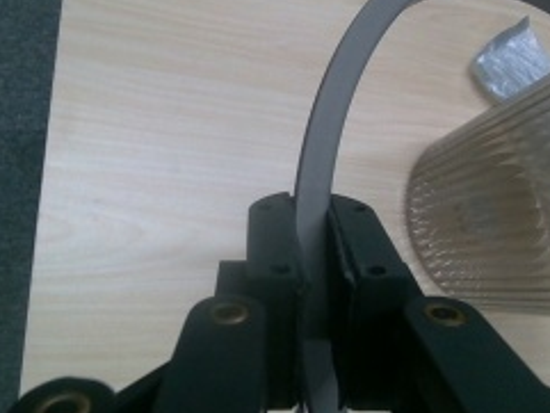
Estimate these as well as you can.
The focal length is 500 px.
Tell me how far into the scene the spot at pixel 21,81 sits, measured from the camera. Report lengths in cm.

About 100.0 cm

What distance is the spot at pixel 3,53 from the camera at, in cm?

About 99.6 cm

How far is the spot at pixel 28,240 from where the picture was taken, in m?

About 0.944 m

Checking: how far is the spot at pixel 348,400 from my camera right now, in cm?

About 8.4 cm

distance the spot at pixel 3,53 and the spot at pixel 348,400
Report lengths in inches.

About 44.5 in

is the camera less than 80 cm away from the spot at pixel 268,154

Yes

